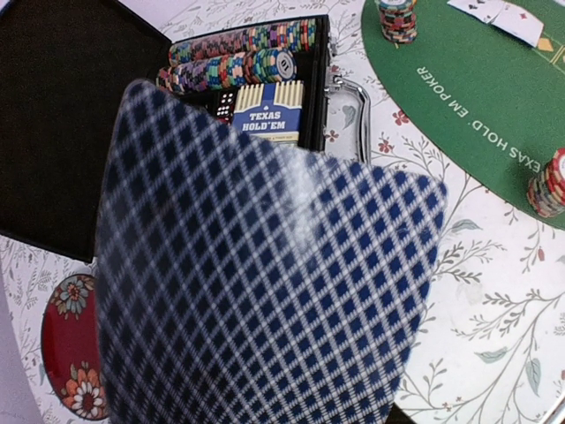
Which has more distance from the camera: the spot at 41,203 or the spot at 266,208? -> the spot at 41,203
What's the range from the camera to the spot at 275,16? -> 13.9 inches
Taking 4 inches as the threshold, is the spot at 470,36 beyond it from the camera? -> yes
